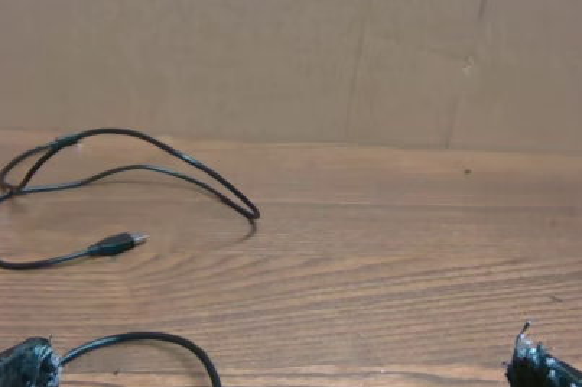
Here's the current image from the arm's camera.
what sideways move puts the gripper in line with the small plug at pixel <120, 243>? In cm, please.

14.1 centimetres left

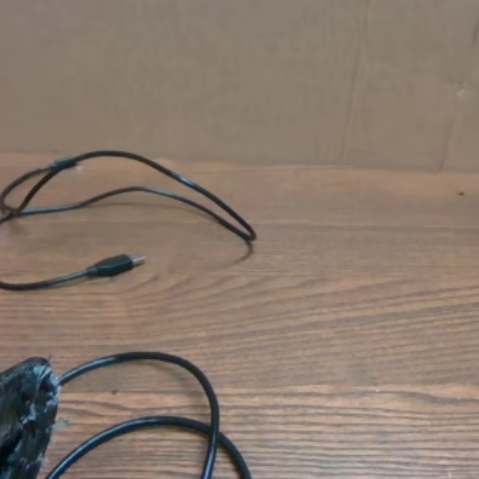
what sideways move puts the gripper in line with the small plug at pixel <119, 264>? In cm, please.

14.1 centimetres left

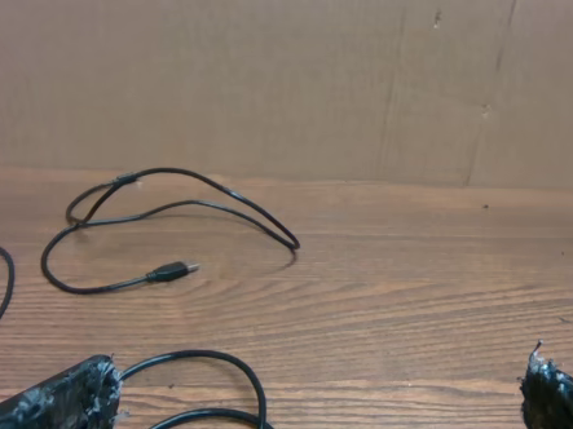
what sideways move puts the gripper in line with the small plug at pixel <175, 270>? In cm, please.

14.1 centimetres left

